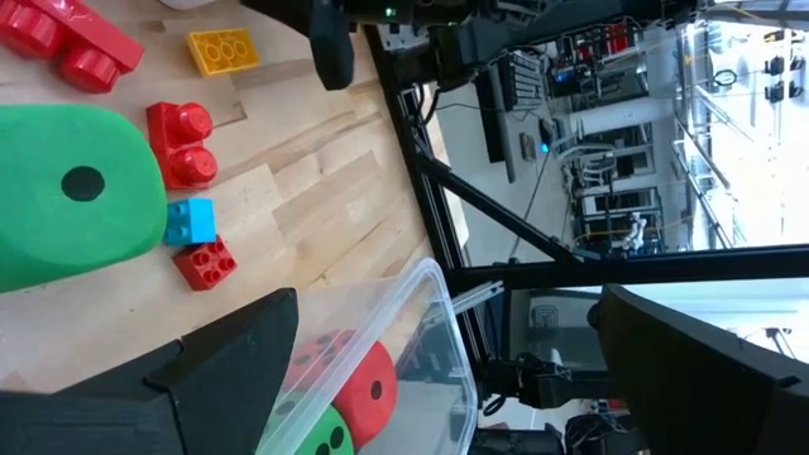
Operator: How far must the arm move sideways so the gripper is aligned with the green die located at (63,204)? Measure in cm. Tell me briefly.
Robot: My estimate is 16.5 cm left.
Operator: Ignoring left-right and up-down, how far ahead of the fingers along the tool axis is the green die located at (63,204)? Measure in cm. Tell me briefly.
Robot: Approx. 7.8 cm.
